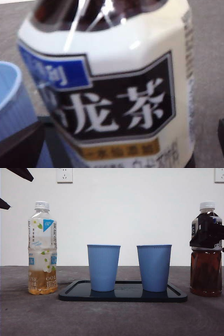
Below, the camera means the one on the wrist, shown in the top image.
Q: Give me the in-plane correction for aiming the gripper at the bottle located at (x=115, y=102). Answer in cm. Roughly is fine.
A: Left: 1 centimeter, then up: 3 centimeters.
